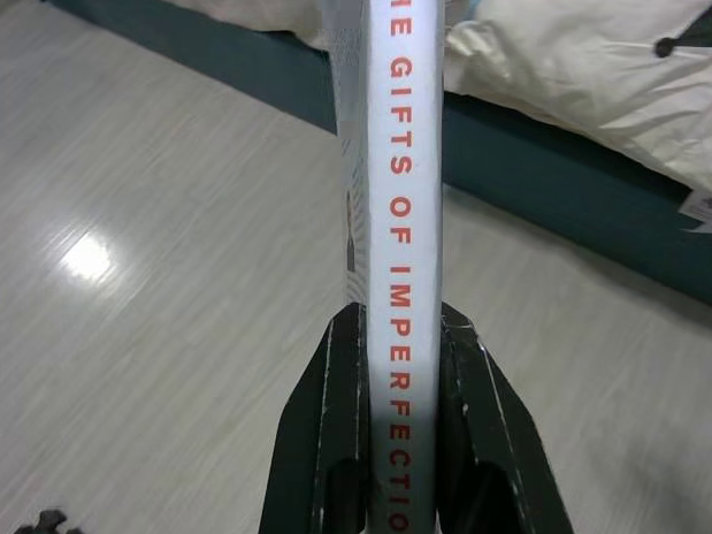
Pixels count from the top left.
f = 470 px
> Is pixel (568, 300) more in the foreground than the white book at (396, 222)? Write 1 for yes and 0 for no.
0
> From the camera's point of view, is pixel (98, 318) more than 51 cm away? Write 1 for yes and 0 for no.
1
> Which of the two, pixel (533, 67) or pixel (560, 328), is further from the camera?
pixel (560, 328)
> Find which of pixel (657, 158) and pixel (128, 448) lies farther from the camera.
pixel (128, 448)
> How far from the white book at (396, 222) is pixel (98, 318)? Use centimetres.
92.7 cm
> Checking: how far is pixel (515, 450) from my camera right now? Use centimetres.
6.3 cm
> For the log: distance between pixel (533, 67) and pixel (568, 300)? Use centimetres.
42.1 cm
